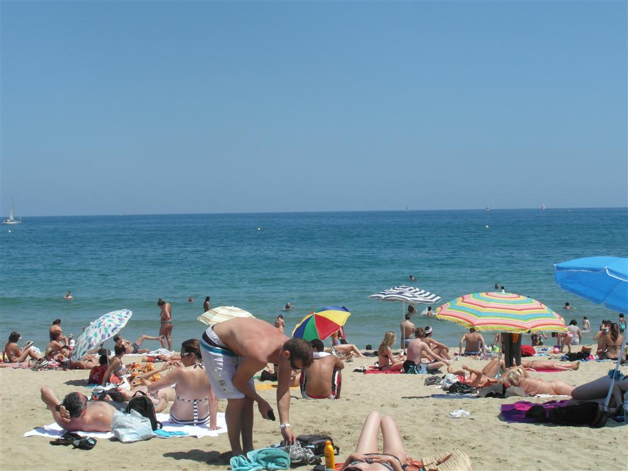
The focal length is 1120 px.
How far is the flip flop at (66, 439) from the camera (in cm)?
1060.0
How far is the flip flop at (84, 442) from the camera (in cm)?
925.0
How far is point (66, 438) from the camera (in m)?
10.545
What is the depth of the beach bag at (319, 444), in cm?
865.0
